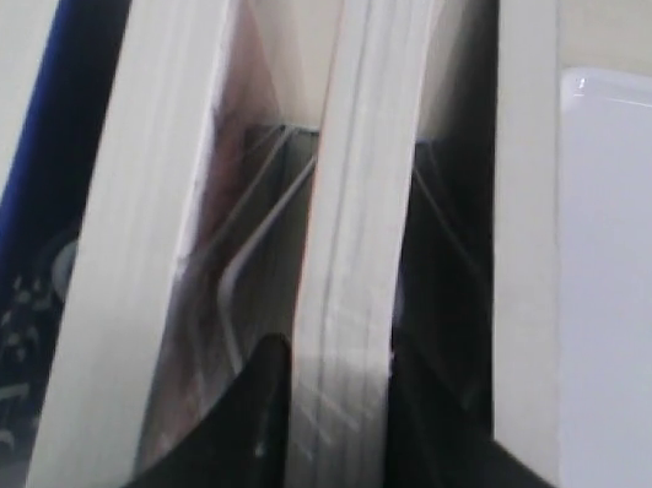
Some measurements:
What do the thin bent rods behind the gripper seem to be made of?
They seem to be made of metal wire.
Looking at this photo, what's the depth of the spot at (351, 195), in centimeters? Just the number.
9.8
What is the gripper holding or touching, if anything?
a slim upright item with a whitish edge
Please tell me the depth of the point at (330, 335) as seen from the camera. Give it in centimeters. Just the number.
9.3
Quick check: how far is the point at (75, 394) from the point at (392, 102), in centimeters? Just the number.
6.8
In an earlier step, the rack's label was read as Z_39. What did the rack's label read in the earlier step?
Z_39
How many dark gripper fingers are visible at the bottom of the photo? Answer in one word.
Two
